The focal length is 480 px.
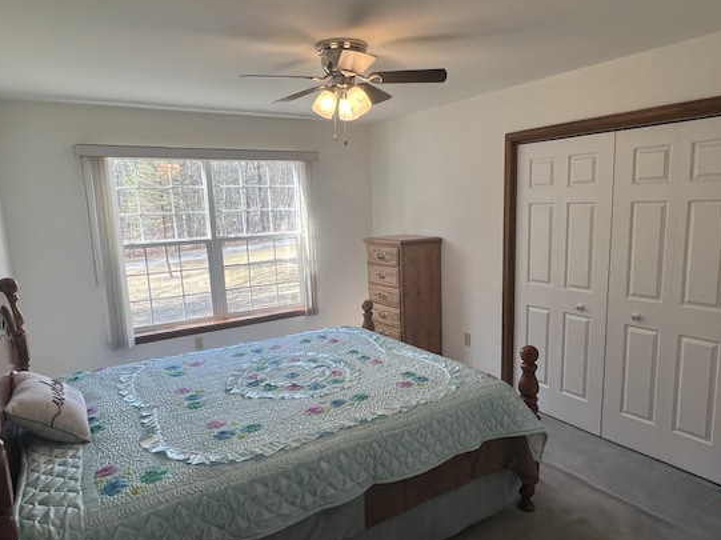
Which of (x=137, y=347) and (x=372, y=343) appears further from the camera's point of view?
(x=137, y=347)

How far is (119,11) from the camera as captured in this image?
193 centimetres

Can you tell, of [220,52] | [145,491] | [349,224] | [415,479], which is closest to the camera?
[145,491]

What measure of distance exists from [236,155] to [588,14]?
2.94 m

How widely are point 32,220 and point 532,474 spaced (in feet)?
12.1

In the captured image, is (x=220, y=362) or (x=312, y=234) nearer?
(x=220, y=362)

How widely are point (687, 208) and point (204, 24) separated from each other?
8.46 feet

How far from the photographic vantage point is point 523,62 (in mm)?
2761

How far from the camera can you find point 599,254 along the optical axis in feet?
9.83

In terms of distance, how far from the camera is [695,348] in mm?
2568

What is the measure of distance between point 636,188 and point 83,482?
3043 millimetres

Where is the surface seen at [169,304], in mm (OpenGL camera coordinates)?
(-1626, -299, -4107)

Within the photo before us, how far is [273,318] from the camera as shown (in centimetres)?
449

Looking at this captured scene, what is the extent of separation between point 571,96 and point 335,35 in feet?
5.47

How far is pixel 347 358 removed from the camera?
2.84m

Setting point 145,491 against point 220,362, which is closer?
point 145,491

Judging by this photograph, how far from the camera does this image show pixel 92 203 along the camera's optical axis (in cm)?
363

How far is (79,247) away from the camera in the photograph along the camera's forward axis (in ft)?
12.0

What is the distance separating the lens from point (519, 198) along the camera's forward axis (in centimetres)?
348

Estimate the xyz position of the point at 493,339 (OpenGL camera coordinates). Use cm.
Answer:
(108, -56, -379)

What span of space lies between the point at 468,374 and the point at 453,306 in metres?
1.74

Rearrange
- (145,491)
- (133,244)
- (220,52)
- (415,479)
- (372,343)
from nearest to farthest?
(145,491) < (415,479) < (220,52) < (372,343) < (133,244)

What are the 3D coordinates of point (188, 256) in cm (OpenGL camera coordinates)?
(-147, 11, -413)
